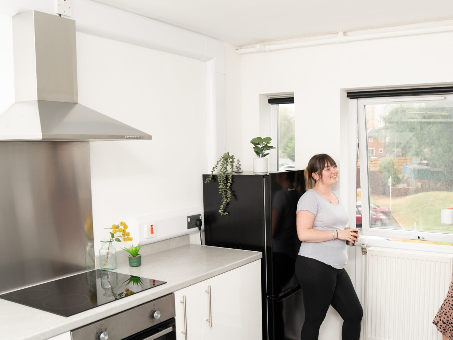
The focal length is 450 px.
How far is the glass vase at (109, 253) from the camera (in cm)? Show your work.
Edges: (107, 241), (108, 270)
True span: about 16.1 cm
Span in the image = sqrt((108 - 107)^2 + (270 - 241)^2) = 29 px
Distance from the camera = focal length * true span / span in the image = 450 * 16.1 / 29 = 249.8 cm
